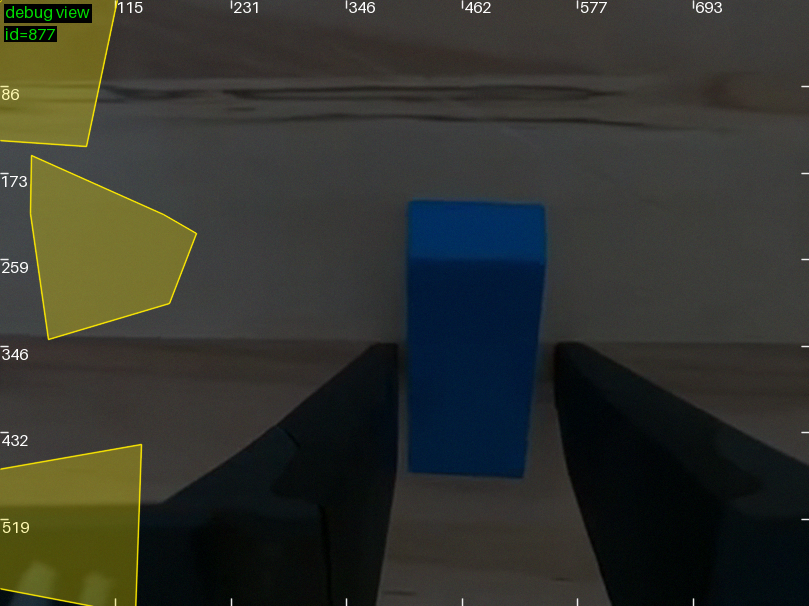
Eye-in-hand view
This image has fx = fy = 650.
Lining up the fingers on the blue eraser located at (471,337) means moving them 0.4 cm to the left and 1.0 cm up.
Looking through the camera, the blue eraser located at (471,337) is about 9.8 cm away.
